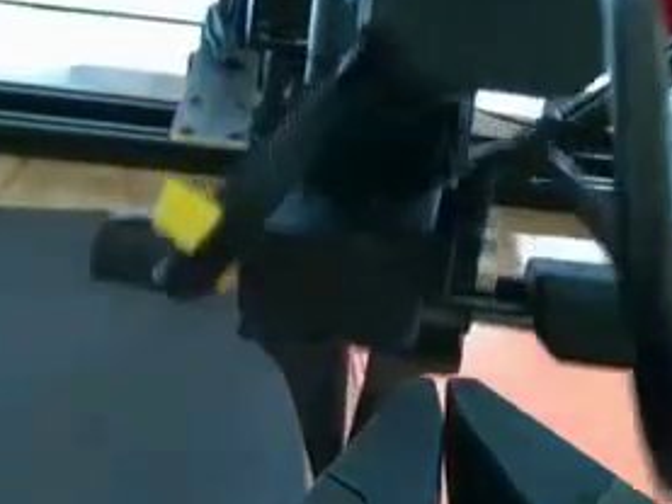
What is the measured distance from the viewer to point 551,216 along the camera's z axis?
21.04 inches

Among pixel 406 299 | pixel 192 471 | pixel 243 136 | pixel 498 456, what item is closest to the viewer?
pixel 498 456

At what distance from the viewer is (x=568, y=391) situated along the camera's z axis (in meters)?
0.376

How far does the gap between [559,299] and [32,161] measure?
368 millimetres

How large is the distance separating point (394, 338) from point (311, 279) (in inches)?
1.11

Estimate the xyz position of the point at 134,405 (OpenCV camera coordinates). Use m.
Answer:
(-0.083, 0.064, 0.325)

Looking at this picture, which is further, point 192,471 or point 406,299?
point 192,471

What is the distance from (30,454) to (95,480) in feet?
0.091

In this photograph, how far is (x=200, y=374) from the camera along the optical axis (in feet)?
1.141

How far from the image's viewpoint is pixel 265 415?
33.2 centimetres

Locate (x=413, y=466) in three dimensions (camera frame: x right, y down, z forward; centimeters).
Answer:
(0.7, 2.1, 7.5)

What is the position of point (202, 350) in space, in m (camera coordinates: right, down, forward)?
(-0.061, 0.045, 0.361)

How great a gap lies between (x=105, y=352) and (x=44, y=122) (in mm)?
210

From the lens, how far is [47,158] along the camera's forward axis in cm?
49.4

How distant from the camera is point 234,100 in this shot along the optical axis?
53.1cm

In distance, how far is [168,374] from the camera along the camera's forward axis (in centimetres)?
34.5

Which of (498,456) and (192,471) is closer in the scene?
(498,456)

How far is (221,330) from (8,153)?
0.212m

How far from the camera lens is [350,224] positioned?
0.207 m

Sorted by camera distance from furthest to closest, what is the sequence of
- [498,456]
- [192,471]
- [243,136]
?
[243,136] > [192,471] > [498,456]

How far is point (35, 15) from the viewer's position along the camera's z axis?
113.35 inches

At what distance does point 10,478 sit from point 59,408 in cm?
4.0
